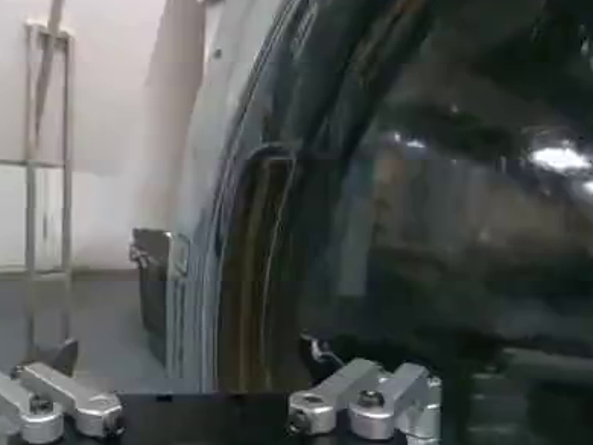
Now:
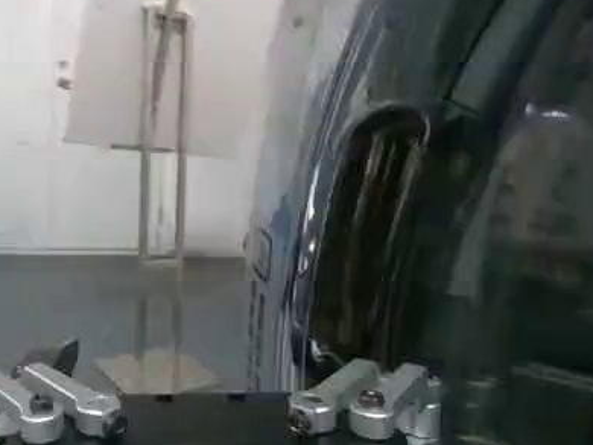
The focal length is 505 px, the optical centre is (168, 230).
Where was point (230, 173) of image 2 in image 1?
[114, 187]
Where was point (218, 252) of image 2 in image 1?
[104, 266]
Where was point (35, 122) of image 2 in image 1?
out of view
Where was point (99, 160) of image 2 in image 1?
out of view
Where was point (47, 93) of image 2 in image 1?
out of view
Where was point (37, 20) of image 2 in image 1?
out of view
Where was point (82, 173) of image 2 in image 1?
out of view
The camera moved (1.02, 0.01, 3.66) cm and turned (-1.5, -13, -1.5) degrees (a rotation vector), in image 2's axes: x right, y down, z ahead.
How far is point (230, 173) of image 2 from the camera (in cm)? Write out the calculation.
In image 1: (114, 187)
Lens distortion: small
Corrected for the turn = (114, 187) rotated by (1.5, 13, 1.5) degrees = (230, 174)
Shift in y = 174 - 173 = 1 px, too small to triangulate
Depth ≈ 330.4 cm
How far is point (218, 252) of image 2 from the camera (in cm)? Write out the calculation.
In image 1: (104, 266)
Lens distortion: small
Corrected for the turn = (104, 266) rotated by (1.5, 13, 1.5) degrees = (218, 252)
Shift in x = 218 - 218 = 0 px, too small to triangulate
Depth ≈ 334.8 cm
